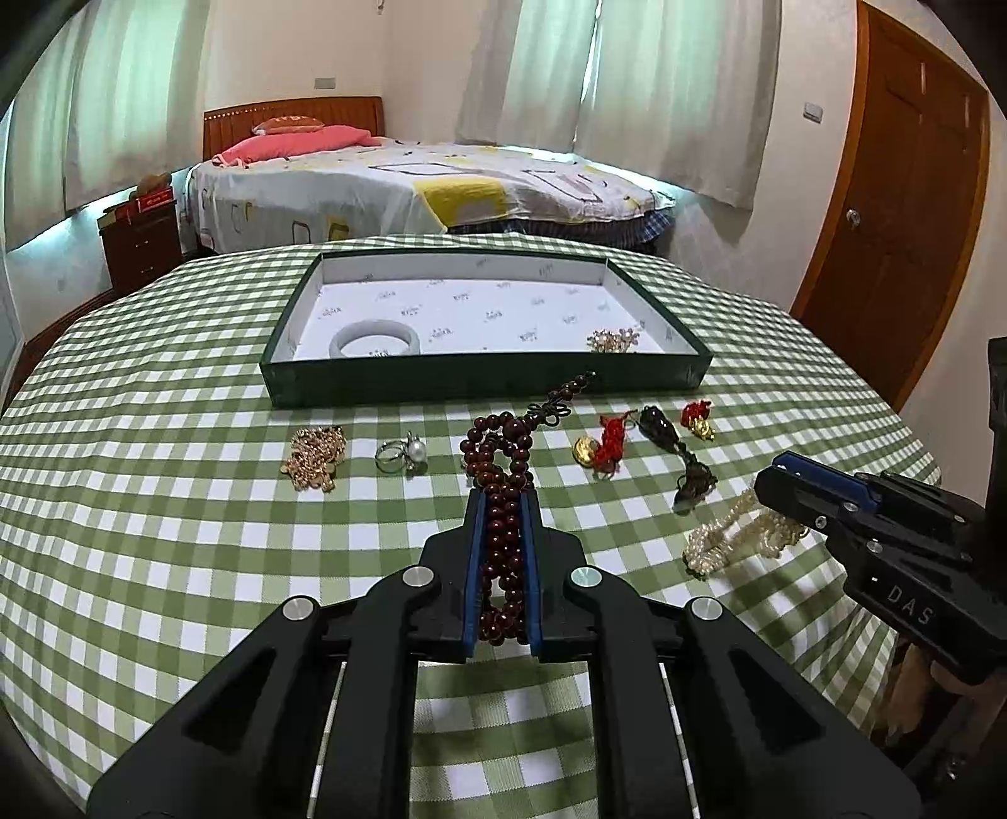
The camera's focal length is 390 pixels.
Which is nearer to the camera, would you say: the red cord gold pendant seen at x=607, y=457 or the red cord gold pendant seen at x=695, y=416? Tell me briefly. The red cord gold pendant seen at x=607, y=457 is the nearer one.
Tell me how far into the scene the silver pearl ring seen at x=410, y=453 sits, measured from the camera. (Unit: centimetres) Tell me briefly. The silver pearl ring seen at x=410, y=453 sits about 19.9 cm away.
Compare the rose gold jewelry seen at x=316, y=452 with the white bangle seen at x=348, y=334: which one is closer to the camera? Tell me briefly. The rose gold jewelry is nearer the lens.
